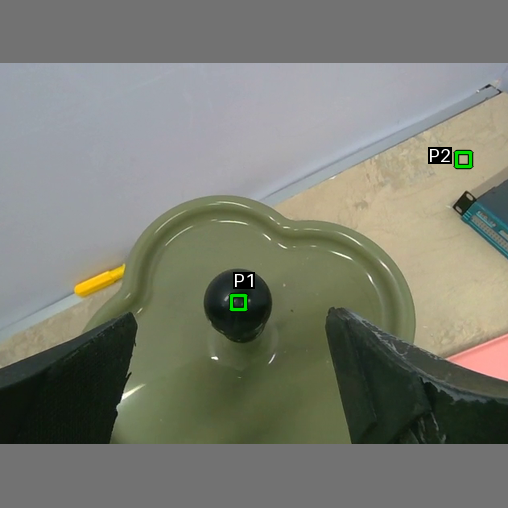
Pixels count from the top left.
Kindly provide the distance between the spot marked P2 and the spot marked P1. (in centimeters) 59.9 cm.
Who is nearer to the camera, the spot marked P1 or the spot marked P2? The spot marked P1.
